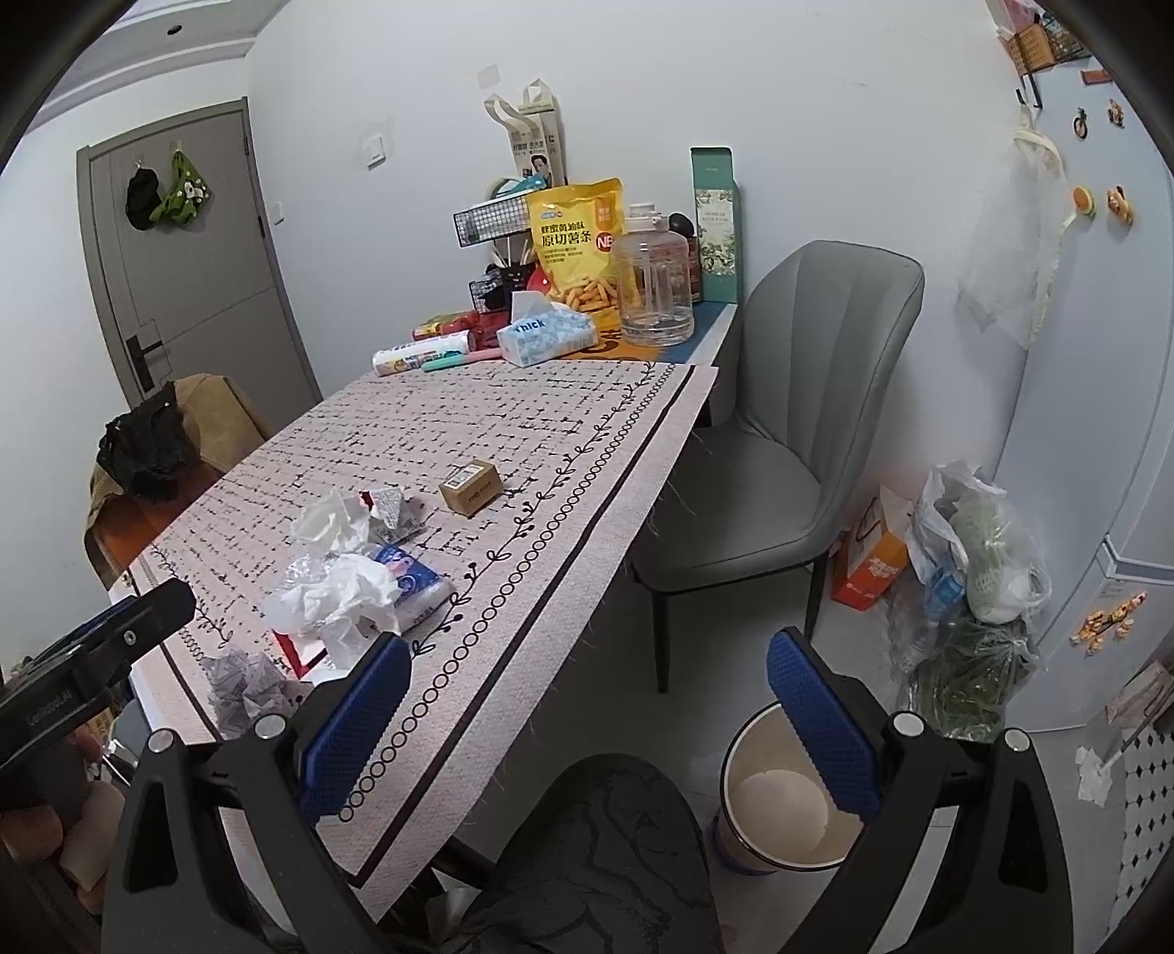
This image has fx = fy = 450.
1. Across, is the small brown box seen at (475, 485) bigger than 9 centimetres? (Y/N)
N.
2. Give me the direct distance from the white tissue seen at (336, 525) to the small brown box seen at (475, 485).
12.3 centimetres.
3. Compute the depth of the yellow snack bag in camera coordinates.
70.5 centimetres.
4. i need the depth for the round bin
52.8 centimetres.
5. I'm trying to figure out if the small brown box seen at (475, 485) or the white tissue seen at (336, 525) is closer to the camera. Which?
The white tissue.
